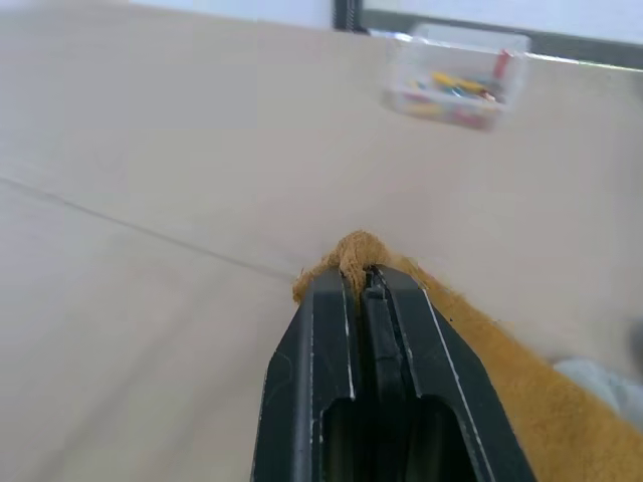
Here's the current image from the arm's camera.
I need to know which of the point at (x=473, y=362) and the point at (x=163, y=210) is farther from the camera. The point at (x=163, y=210).
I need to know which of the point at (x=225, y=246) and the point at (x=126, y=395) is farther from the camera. The point at (x=225, y=246).
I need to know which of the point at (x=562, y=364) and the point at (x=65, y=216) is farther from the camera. The point at (x=65, y=216).
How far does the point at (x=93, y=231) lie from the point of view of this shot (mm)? 232 millimeters.
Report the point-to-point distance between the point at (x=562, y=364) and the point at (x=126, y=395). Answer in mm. 182 millimeters.
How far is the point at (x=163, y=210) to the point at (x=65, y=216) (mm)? 59 millimeters.
